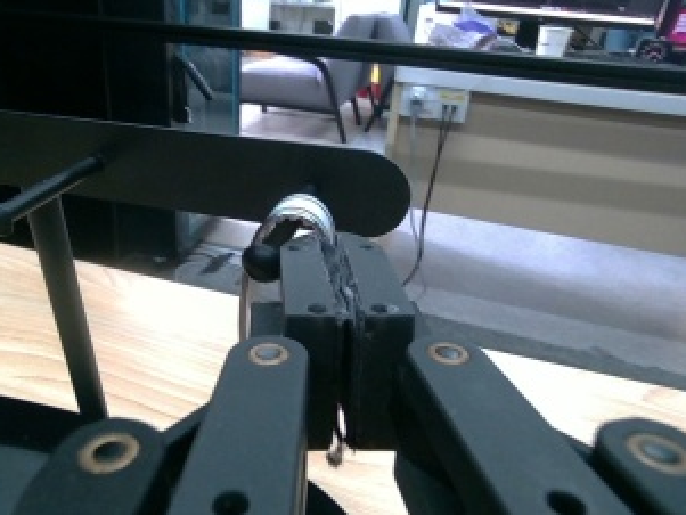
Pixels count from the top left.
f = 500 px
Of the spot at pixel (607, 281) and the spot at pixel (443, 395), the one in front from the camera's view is the spot at pixel (443, 395).
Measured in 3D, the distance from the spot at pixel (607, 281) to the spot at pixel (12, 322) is 6.7 feet.
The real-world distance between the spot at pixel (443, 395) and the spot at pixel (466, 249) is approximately 6.8 feet.
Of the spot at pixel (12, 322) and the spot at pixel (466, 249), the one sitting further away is the spot at pixel (466, 249).
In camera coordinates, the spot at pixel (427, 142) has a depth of 4.5 feet.
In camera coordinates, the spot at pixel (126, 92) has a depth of 4.2 feet.
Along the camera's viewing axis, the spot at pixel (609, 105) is 4.1 feet out.
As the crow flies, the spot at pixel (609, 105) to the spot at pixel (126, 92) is 4.0 feet.
